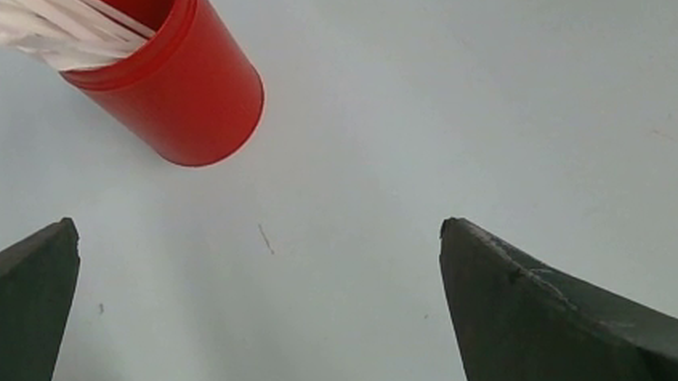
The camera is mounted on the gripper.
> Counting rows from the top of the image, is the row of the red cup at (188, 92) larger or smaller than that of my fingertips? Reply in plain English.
The row number is smaller for the red cup at (188, 92).
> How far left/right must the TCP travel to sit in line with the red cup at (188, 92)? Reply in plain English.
Taken left-right from the claw, the red cup is located 1.8 inches to the left.
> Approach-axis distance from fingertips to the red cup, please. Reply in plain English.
Projected onto the approach axis, the distance from the fingertips to the red cup comes to 8.4 inches.
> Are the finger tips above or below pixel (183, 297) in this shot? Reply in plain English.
The finger tips appear above pixel (183, 297) in the shot.
